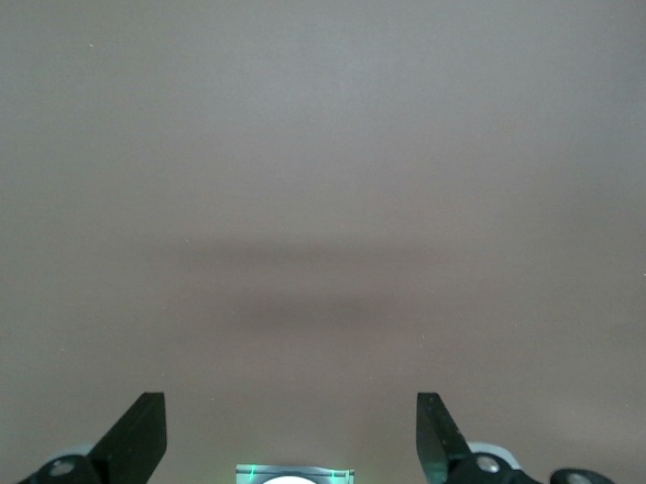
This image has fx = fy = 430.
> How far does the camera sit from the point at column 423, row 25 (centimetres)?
55.2
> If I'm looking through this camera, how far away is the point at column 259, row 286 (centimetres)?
63.1
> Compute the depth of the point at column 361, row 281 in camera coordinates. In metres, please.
0.631
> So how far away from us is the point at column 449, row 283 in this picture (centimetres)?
63.4
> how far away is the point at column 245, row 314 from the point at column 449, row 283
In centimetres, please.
30.7
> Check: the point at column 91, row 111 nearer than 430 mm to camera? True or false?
False.
